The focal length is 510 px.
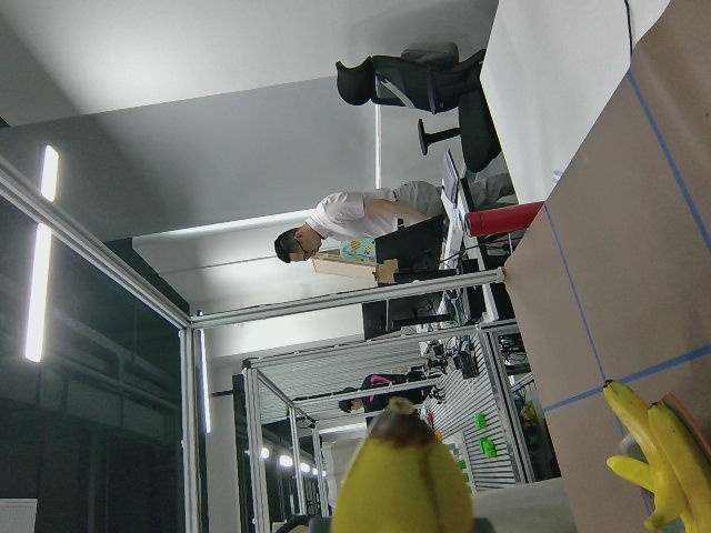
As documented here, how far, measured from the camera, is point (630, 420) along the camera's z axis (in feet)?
2.36

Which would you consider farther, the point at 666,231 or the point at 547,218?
the point at 547,218

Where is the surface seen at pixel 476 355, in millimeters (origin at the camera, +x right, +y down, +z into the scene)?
(499, 379, 2128)

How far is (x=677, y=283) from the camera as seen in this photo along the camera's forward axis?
720 mm

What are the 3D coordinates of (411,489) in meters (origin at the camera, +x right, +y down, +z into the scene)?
(0.013, 0.053, 0.122)

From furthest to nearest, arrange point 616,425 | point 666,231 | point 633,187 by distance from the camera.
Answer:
point 616,425
point 633,187
point 666,231

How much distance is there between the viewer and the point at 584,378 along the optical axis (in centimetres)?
106.4

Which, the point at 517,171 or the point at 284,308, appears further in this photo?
the point at 517,171

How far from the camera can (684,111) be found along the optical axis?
2.121 ft

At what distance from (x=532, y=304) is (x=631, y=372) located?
0.43 meters

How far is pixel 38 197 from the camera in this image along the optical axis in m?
0.86

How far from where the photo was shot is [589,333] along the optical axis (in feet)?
3.33

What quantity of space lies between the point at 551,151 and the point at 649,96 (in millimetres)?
589

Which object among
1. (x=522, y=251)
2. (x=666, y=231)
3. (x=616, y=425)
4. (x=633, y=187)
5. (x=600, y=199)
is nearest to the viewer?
(x=666, y=231)

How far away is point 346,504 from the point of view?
12.4 centimetres

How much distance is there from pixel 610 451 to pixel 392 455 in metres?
1.06

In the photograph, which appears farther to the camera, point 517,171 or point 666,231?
point 517,171

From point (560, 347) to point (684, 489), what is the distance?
1.760ft

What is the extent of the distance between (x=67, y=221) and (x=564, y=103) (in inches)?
42.16

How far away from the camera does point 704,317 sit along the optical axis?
26.47 inches

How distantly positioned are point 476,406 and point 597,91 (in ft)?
5.14

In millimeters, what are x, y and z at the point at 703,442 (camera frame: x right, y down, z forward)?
(430, 220, 630)

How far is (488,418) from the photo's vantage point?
2.09 metres
